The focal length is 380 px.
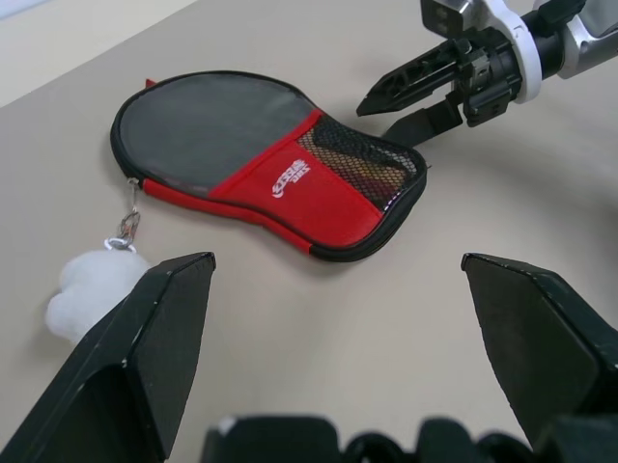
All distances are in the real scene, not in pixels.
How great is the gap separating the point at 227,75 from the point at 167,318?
0.34 metres

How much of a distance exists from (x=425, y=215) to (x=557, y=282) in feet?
0.68

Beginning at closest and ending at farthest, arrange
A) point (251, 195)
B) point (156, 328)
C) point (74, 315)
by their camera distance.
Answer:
1. point (156, 328)
2. point (74, 315)
3. point (251, 195)

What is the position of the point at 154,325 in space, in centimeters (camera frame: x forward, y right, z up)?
(6.5, -2.6, -1.6)

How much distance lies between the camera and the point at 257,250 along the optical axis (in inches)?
10.07

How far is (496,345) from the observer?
0.09 meters

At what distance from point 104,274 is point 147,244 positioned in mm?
53

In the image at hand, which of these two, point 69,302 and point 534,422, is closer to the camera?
point 534,422

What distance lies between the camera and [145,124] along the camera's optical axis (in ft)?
1.03

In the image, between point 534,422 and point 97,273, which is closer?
point 534,422

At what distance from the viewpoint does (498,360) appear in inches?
3.34

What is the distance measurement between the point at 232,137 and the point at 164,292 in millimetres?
254

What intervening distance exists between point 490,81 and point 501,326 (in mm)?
224

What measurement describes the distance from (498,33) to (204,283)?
0.26 meters

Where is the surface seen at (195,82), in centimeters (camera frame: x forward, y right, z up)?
(35.3, -10.5, 14.0)

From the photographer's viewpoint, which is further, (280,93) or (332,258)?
(280,93)

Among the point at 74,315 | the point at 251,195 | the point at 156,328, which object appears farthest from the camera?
the point at 251,195

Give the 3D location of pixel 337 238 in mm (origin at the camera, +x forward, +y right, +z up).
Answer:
(246, 18, -3)

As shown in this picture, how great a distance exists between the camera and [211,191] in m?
0.27

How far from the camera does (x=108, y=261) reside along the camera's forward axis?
0.691 feet

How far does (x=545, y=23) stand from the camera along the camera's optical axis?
0.811 feet

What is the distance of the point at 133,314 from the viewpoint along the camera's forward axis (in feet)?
0.21

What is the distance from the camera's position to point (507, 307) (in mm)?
82
